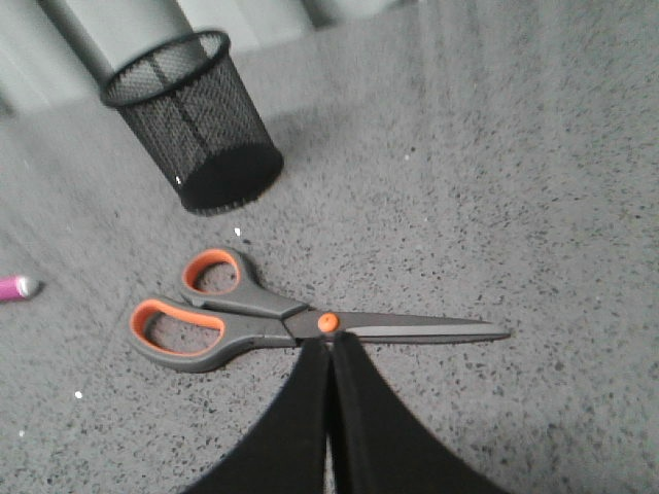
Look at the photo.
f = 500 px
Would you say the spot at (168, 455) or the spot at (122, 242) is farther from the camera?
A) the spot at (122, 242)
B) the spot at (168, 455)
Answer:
A) the spot at (122, 242)
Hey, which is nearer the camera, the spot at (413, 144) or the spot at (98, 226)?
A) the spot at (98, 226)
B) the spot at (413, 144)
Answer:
B) the spot at (413, 144)
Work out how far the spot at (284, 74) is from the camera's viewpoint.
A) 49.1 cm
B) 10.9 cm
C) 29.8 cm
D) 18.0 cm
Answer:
A) 49.1 cm
